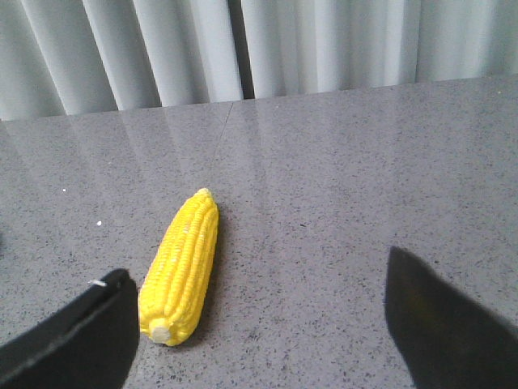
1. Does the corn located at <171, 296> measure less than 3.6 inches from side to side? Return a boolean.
true
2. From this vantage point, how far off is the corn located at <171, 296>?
Depth: 0.29 metres.
